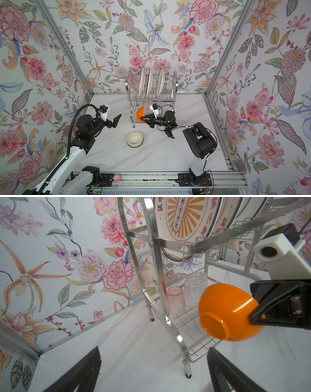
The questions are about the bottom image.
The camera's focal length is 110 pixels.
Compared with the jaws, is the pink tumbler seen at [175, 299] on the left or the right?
right
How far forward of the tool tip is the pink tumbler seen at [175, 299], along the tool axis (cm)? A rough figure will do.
26
